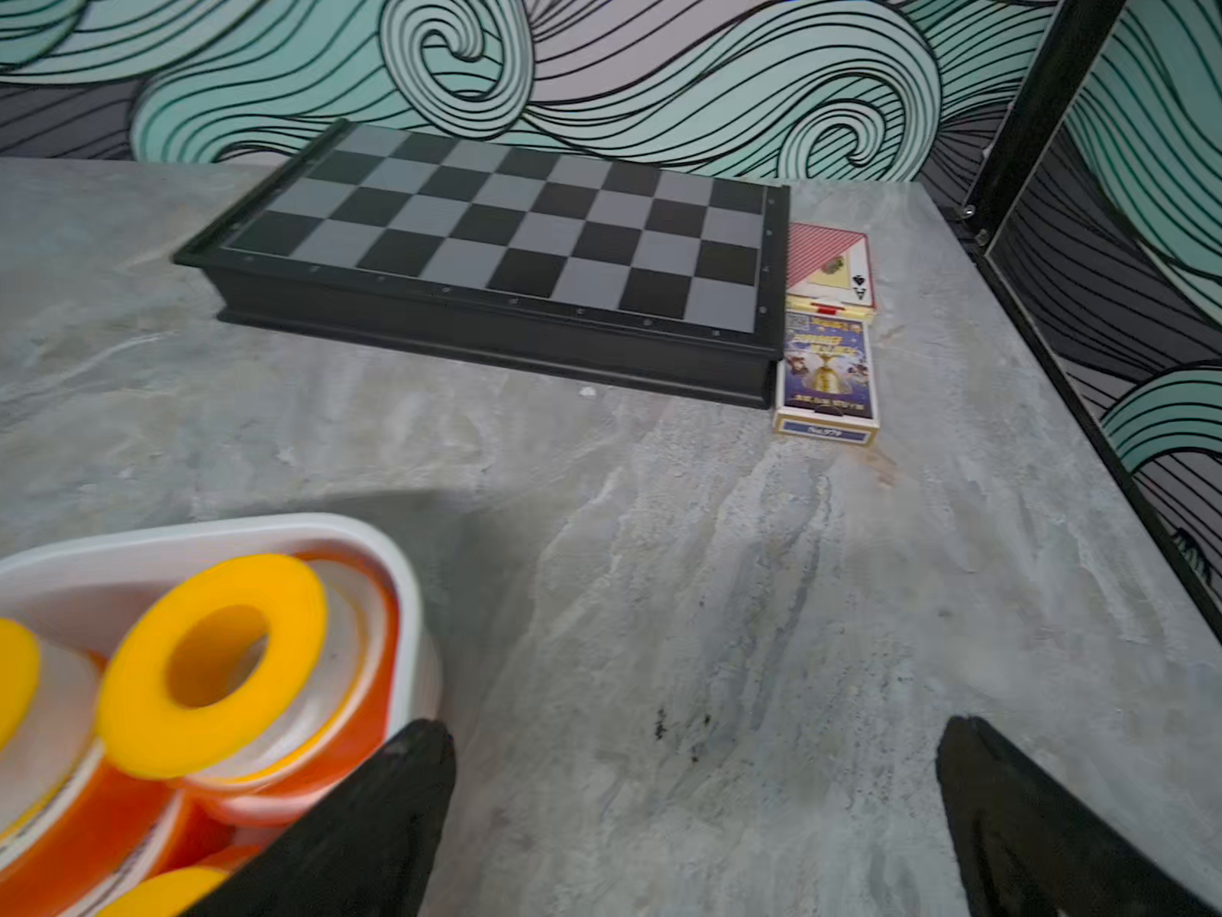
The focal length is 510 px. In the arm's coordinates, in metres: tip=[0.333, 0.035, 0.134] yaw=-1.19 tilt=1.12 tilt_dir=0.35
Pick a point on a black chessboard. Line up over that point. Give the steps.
Black chessboard: at (513, 231)
Going straight down, the gripper lands at: (665, 813)
Error right in the image: about -0.110 m
Error up in the image: about 0.295 m
Image right, in the arm's axes = (cos(yaw), sin(yaw)) = (cos(-1.19), sin(-1.19)) = (0.372, -0.928)
Image up, in the arm's axes = (-sin(yaw), cos(yaw)) = (0.928, 0.372)
Move = error right * image right + error up * image up = -0.110 * (0.372, -0.928) + 0.295 * (0.928, 0.372) = (0.233, 0.212) m
Target = tip + move = (0.333, 0.035) + (0.233, 0.212) = (0.566, 0.247) m
Distance to move = sqrt(0.233^2 + 0.212^2) = 0.315 m
Lined up before moving (within 0.02 m)? 0.315 >= 0.02, so no
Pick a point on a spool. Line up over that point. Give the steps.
Spool: at (210, 675)
Going straight down, the gripper lands at: (665, 813)
Error right in the image: about -0.140 m
Error up in the image: about 0.025 m
Image right, in the arm's axes = (cos(yaw), sin(yaw)) = (cos(-1.19), sin(-1.19)) = (0.372, -0.928)
Image up, in the arm's axes = (-sin(yaw), cos(yaw)) = (0.928, 0.372)
Move = error right * image right + error up * image up = -0.140 * (0.372, -0.928) + 0.025 * (0.928, 0.372) = (-0.029, 0.139) m
Target = tip + move = (0.333, 0.035) + (-0.029, 0.139) = (0.304, 0.174) m
Distance to move = sqrt((-0.029)^2 + 0.139^2) = 0.142 m
Lined up before moving (within 0.02 m)? 0.142 >= 0.02, so no
